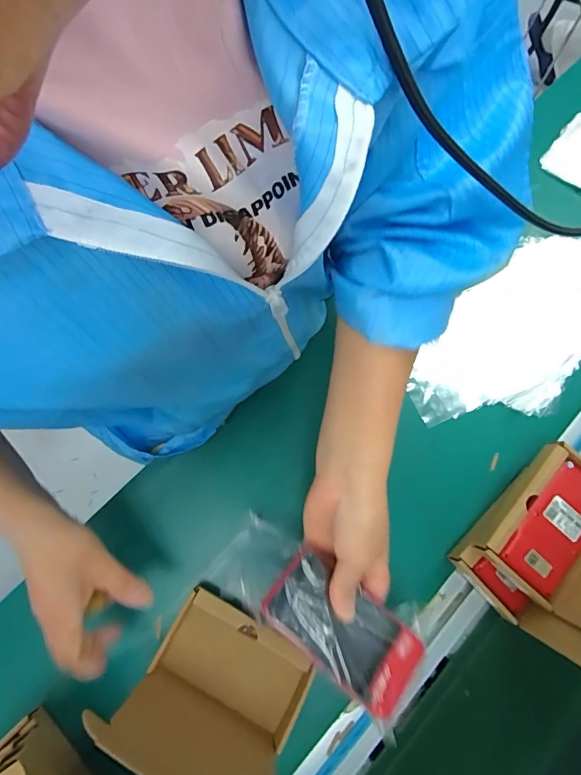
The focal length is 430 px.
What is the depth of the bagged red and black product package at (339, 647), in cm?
32.8
